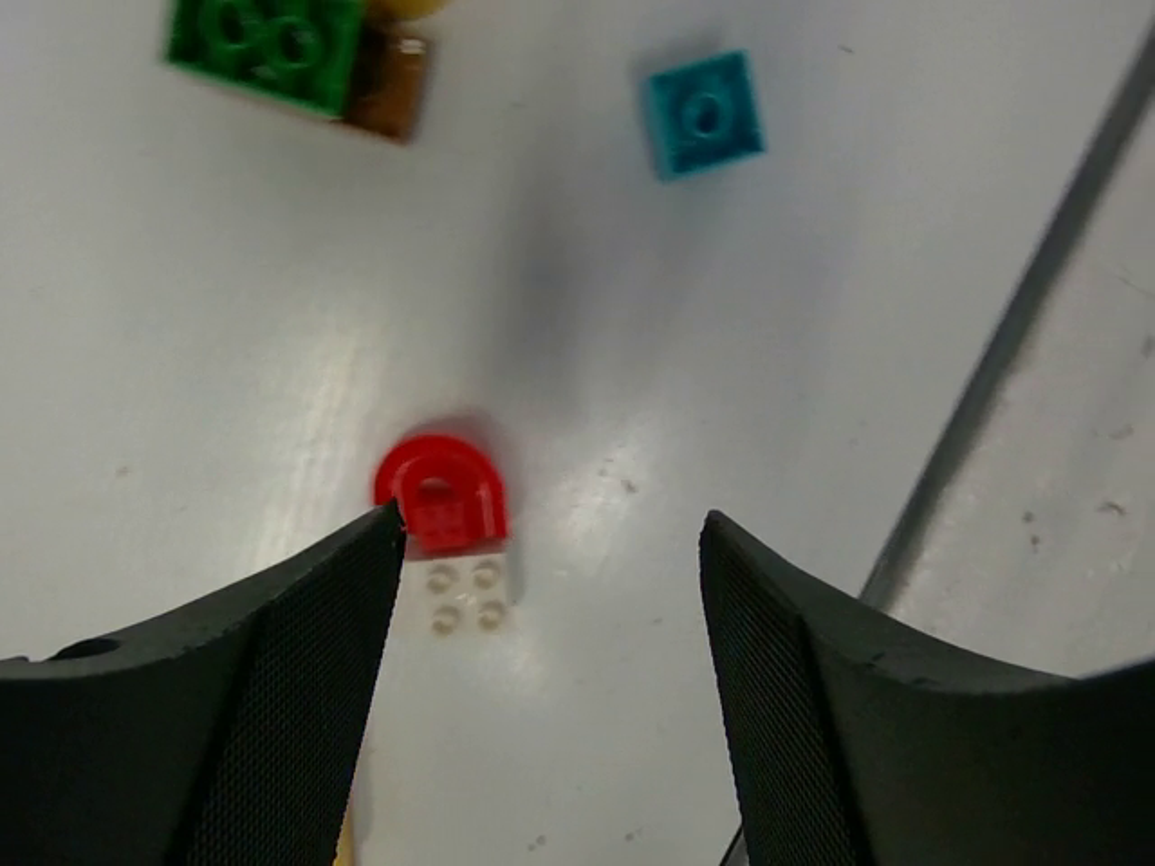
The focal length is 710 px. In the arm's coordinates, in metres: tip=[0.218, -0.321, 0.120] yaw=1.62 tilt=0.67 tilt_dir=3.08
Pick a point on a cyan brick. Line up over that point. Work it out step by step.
Cyan brick: at (704, 112)
Going straight down, the gripper lands at: (534, 422)
Error right in the picture ≈ 0.052 m
Error up in the picture ≈ 0.102 m
Picture right, in the arm's axes = (cos(yaw), sin(yaw)) = (cos(1.62), sin(1.62)) = (-0.049, 0.999)
Picture up, in the arm's axes = (-sin(yaw), cos(yaw)) = (-0.999, -0.049)
Move = error right × picture right + error up × picture up = 0.052 × (-0.049, 0.999) + 0.102 × (-0.999, -0.049) = (-0.104, 0.047) m
Goal = tip + move = (0.218, -0.321) + (-0.104, 0.047) = (0.114, -0.274) m
Length of the move = √((-0.104)² + 0.047²) = 0.114 m
Lined up before the move (within 0.02 m)? 0.114 ≥ 0.02, so no
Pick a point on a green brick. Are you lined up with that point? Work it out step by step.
Green brick: at (273, 44)
Going straight down, the gripper lands at: (534, 422)
Error right in the picture ≈ -0.072 m
Error up in the picture ≈ 0.112 m
Picture right, in the arm's axes = (cos(yaw), sin(yaw)) = (cos(1.62), sin(1.62)) = (-0.049, 0.999)
Picture up, in the arm's axes = (-sin(yaw), cos(yaw)) = (-0.999, -0.049)
Move = error right × picture right + error up × picture up = -0.072 × (-0.049, 0.999) + 0.112 × (-0.999, -0.049) = (-0.108, -0.077) m
Goal = tip + move = (0.218, -0.321) + (-0.108, -0.077) = (0.110, -0.398) m
Length of the move = √((-0.108)² + (-0.077)²) = 0.133 m
Lined up (within 0.02 m)? 0.133 ≥ 0.02, so no
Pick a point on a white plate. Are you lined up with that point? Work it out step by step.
White plate: at (466, 589)
Going straight down, the gripper lands at: (534, 422)
Error right in the picture ≈ -0.024 m
Error up in the picture ≈ -0.056 m
Picture right, in the arm's axes = (cos(yaw), sin(yaw)) = (cos(1.62), sin(1.62)) = (-0.049, 0.999)
Picture up, in the arm's axes = (-sin(yaw), cos(yaw)) = (-0.999, -0.049)
Move = error right × picture right + error up × picture up = -0.024 × (-0.049, 0.999) + (-0.056) × (-0.999, -0.049) = (0.057, -0.021) m
Goal = tip + move = (0.218, -0.321) + (0.057, -0.021) = (0.275, -0.342) m
Length of the move = √(0.057² + (-0.021)²) = 0.061 m
Lined up (within 0.02 m)? 0.061 ≥ 0.02, so no
